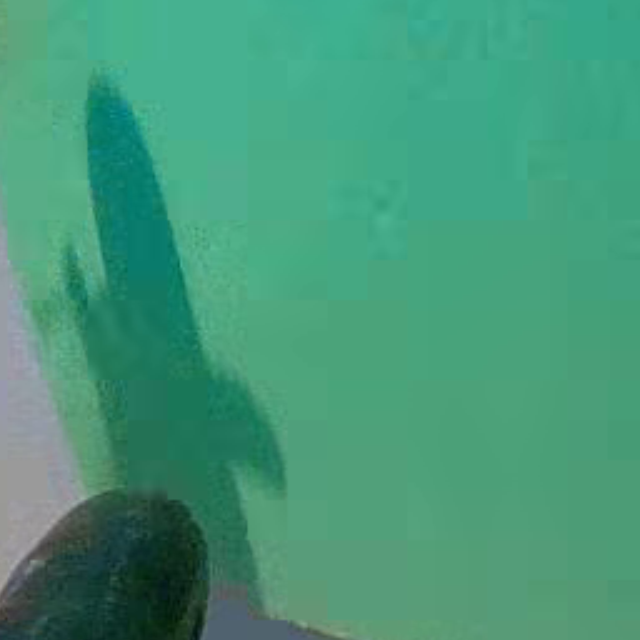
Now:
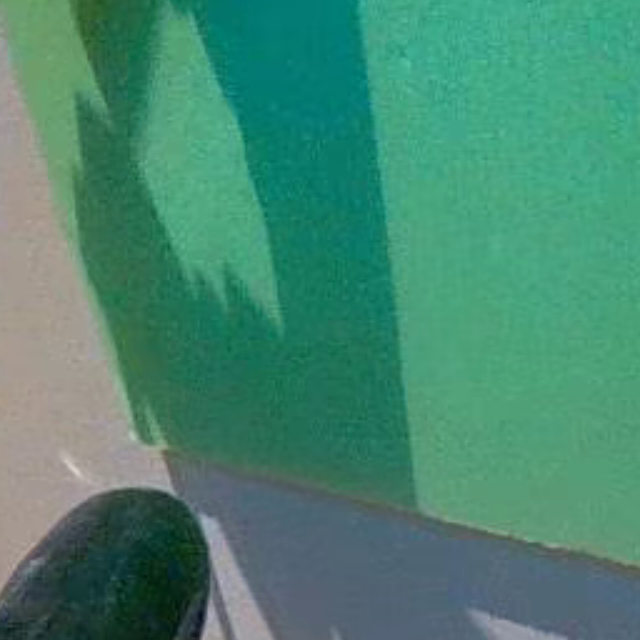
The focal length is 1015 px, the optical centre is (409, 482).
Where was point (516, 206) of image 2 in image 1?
[499, 363]
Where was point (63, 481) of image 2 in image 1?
hidden
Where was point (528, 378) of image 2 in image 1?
[508, 525]
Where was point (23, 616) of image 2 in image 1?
on the gripper
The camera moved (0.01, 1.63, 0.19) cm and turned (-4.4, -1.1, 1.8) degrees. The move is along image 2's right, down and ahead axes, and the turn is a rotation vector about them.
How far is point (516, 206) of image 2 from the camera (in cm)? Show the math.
In image 1: (499, 363)
Lens distortion: small
Without the rotation = (499, 363) rotated by (4.4, 1.1, -1.8) degrees = (515, 280)
Parallax in y = 280 - 206 = 74 px
Pixels from centre = 280 - 482 = -202 px
Depth = (focal length * move down - pixels from centre * move ahead) / parallax = (1015 * 1.63 - (-202) * 0.19) / 74 = (1654.45 - (-38.38)) / 74 = 1692.83 / 74 = 22.9 cm
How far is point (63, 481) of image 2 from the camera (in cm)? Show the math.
In image 1: hidden, so can't triangulate
Estimated depth ~ 43.6 cm
